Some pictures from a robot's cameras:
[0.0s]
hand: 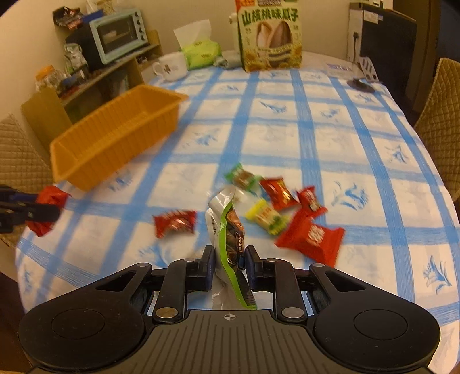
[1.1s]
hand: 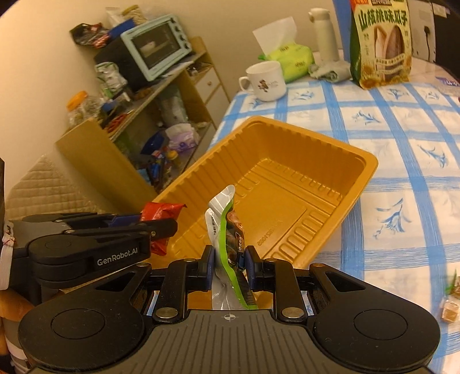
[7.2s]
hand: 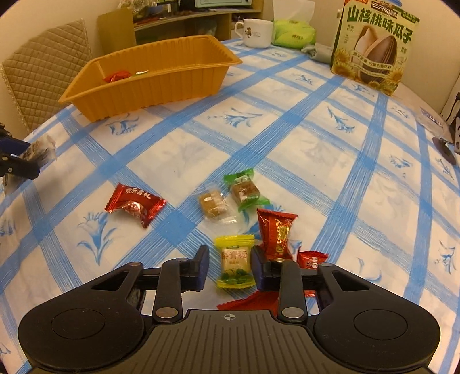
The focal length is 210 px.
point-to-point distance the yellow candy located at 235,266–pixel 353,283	97 mm
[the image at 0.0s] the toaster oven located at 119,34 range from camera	886 mm
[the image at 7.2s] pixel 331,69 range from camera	427 mm
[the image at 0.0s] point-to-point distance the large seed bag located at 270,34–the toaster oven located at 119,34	1030 mm
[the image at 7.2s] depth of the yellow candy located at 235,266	155 mm
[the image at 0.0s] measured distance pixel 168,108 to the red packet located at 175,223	203 mm
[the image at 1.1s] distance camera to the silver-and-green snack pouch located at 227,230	139 mm
